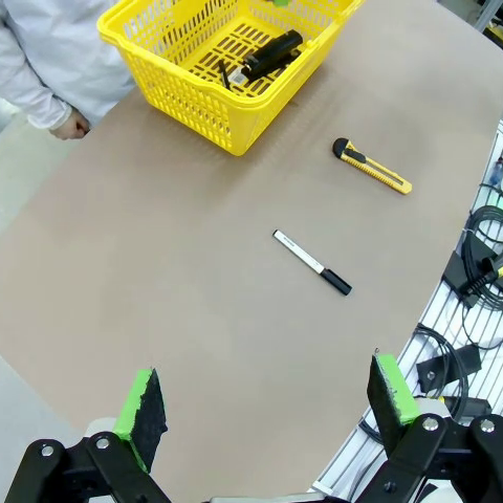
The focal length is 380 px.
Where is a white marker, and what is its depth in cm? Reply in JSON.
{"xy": [278, 235], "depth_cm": 53.7}
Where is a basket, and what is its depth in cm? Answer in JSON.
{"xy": [173, 42], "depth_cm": 54.2}
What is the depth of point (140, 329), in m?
0.500
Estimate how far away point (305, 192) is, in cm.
56.1
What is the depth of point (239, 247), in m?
0.535
